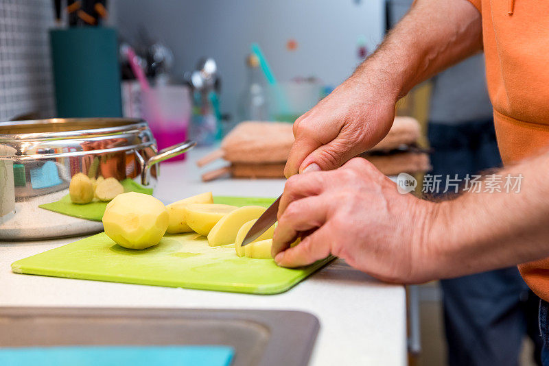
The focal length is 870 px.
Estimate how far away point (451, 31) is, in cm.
107.8
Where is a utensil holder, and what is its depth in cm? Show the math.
Position in the image: (86, 72)
Endpoints: (79, 27), (93, 116)
Apparent size = √((93 − 79)² + (116 − 27)²) = 90 px
True size ≈ 15.6 cm
Depth = focal length × true size ÷ apparent size = 870 × 15.6 ÷ 90 = 150.8 cm
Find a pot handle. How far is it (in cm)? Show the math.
Position in the image: (162, 157)
Endpoints: (141, 173), (191, 140)
Apparent size = √((191 − 141)² + (173 − 140)²) = 60 px
True size ≈ 7.0 cm
Depth = focal length × true size ÷ apparent size = 870 × 7.0 ÷ 60 = 101.5 cm
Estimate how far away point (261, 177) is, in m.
1.393
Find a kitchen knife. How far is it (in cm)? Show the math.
Position in the image: (263, 223)
Endpoints: (243, 246), (281, 194)
Apparent size = √((281 − 243)² + (246 − 194)²) = 64 px
True size ≈ 6.3 cm
Depth = focal length × true size ÷ apparent size = 870 × 6.3 ÷ 64 = 85.6 cm
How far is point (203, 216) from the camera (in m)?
0.909
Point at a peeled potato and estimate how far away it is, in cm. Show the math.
Position in the image: (135, 220)
Endpoints: (103, 217), (167, 223)
Apparent size = √((167 − 103)² + (223 − 217)²) = 64 px
True size ≈ 6.4 cm
Depth = focal length × true size ÷ apparent size = 870 × 6.4 ÷ 64 = 87.0 cm
